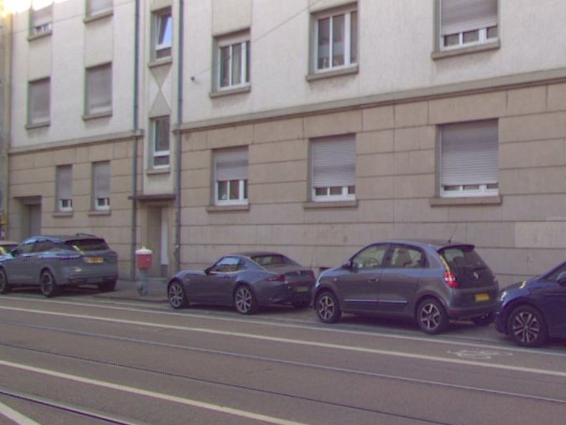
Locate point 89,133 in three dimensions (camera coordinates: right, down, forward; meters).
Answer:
(-6.45, -2.62, 29.29)

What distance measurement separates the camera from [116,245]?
27.8 meters

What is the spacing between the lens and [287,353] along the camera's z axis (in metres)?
10.9

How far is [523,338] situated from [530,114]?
607 cm

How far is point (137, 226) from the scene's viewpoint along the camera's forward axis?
2678 centimetres

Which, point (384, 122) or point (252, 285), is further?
point (384, 122)

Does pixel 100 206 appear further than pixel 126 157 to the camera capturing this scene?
Yes

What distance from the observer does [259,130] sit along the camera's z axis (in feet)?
73.8

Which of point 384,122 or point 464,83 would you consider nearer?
point 464,83

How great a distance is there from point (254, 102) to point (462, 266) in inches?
417

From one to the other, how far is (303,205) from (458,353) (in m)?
10.4

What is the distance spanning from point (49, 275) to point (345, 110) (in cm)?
897

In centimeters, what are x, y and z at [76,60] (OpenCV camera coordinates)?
(-704, -518, 3006)

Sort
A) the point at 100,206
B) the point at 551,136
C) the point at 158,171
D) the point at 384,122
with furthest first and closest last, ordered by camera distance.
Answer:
the point at 100,206
the point at 158,171
the point at 384,122
the point at 551,136

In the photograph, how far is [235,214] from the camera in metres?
23.1

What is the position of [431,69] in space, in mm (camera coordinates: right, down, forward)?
(3376, -3162, 18055)

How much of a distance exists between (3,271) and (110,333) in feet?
40.2

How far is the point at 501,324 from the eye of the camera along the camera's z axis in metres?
11.9

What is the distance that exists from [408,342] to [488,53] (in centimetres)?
743

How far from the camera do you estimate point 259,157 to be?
22.5 m

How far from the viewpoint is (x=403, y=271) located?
13716 millimetres

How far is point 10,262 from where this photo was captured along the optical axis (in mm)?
24309

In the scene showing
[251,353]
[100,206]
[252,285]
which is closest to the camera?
[251,353]
